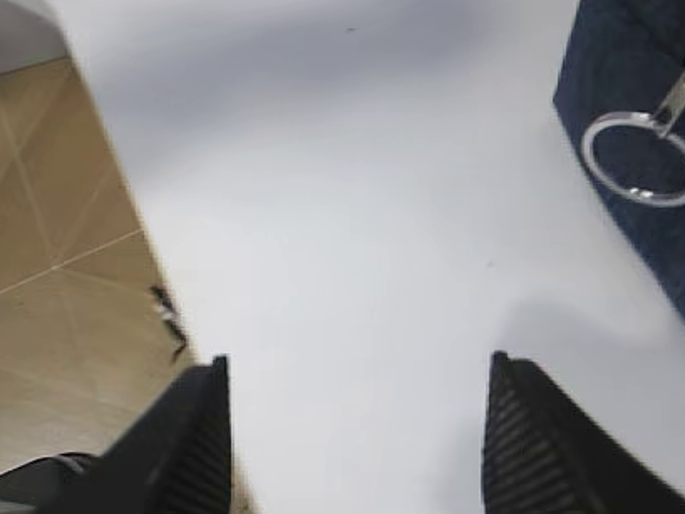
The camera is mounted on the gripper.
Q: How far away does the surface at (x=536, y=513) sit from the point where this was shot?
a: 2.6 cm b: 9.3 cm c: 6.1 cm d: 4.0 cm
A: b
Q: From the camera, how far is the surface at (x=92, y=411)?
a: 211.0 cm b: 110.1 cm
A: b
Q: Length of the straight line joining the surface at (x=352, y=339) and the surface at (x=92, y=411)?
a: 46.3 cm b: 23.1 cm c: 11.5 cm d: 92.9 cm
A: d
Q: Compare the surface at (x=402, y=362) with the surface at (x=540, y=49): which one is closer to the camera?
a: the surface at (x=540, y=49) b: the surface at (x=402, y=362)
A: b
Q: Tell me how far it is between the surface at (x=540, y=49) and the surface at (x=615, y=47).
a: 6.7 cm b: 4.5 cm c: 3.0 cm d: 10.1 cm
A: d
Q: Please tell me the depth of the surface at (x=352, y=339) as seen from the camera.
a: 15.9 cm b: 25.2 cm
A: b
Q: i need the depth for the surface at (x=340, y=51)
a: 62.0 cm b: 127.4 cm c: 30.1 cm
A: c
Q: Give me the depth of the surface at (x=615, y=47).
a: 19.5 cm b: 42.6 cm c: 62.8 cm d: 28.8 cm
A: a
